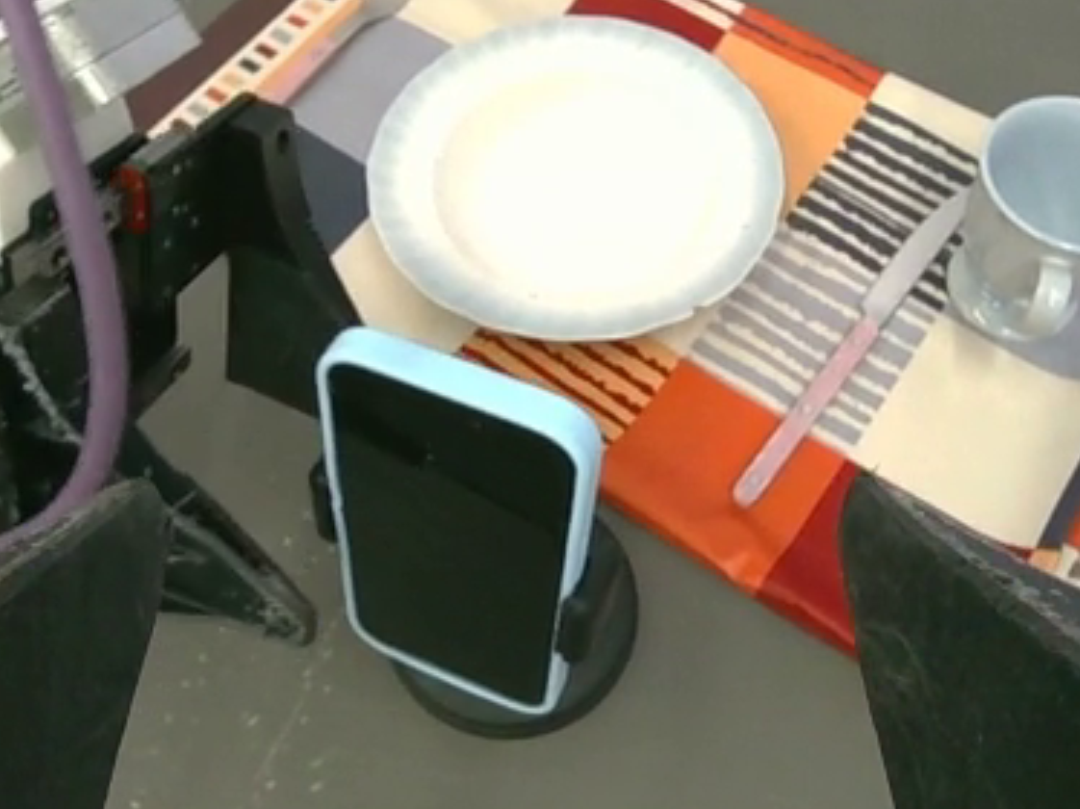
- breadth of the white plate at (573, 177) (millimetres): 210
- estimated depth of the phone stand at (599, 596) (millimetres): 315
